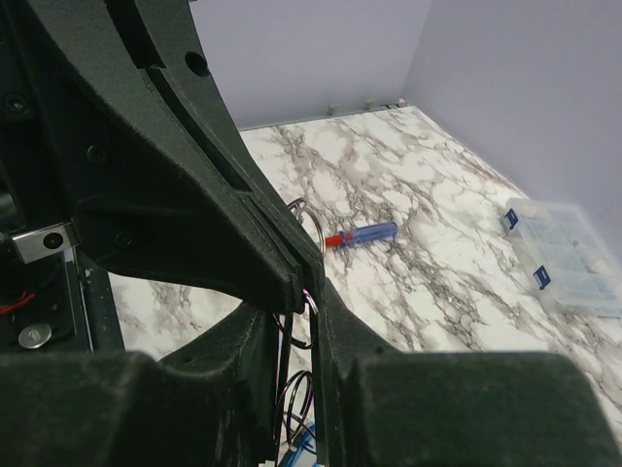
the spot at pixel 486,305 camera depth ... 0.524 meters
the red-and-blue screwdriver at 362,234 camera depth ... 0.560 meters
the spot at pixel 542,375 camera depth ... 0.031 meters
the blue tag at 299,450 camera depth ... 0.365 meters
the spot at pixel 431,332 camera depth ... 0.482 meters
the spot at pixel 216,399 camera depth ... 0.046 meters
